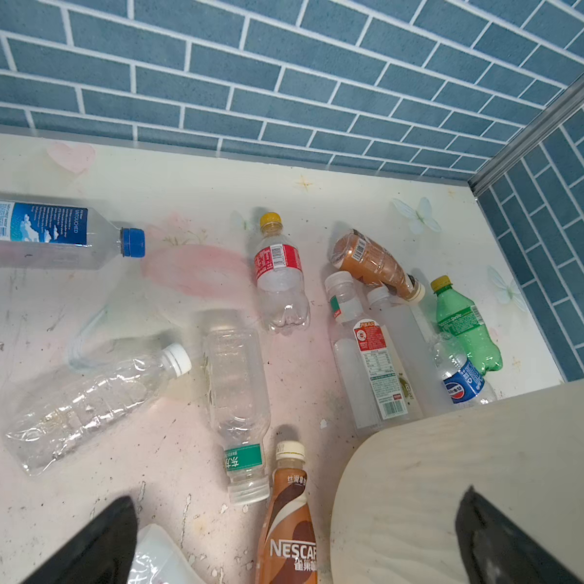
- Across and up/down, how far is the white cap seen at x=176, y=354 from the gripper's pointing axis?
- 119 millimetres to the left; 94 millimetres down
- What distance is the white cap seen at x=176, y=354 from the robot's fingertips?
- 273 millimetres
